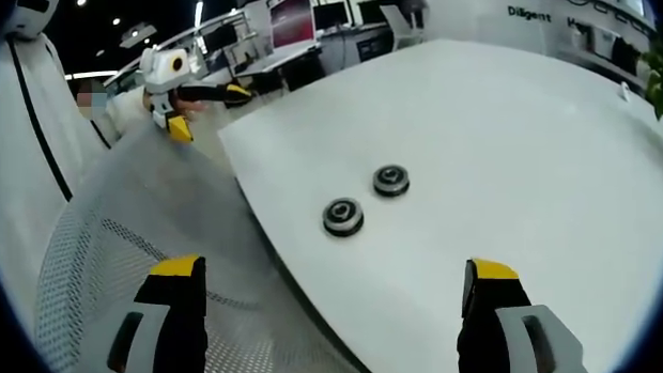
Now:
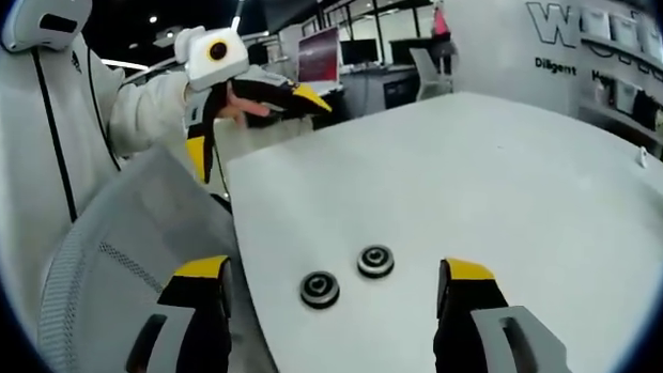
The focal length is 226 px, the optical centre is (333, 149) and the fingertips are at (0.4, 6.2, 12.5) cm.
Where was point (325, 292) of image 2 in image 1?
[349, 217]
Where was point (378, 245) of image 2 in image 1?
[391, 165]
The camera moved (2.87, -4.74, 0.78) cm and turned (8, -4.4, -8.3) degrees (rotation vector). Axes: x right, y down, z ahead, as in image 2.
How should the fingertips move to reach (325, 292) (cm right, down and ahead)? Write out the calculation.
Same point in image 1: (349, 217)
Lens distortion: too large to triangulate
Depth by eye ≈ 20.1 cm
Right of the camera ≈ -0.8 cm
Down from the camera ≈ 14.8 cm
Offset = (right, down, depth) - fingertips = (-0.8, 14.8, 20.1) - (0.4, 6.2, 12.5) = (-1.2, 8.6, 7.6) cm
Would closing now pinch that exact spot? no
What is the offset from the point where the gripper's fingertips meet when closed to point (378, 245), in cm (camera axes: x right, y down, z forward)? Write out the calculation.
Same point in image 1: (391, 165)
Lens distortion: too large to triangulate
Depth by eye ≈ 25.0 cm
Right of the camera ≈ 5.3 cm
Down from the camera ≈ 11.4 cm
Offset = (right, down, depth) - fingertips = (5.3, 11.4, 25.0) - (0.4, 6.2, 12.5) = (4.9, 5.2, 12.5) cm
Would closing now pinch that exact spot? no
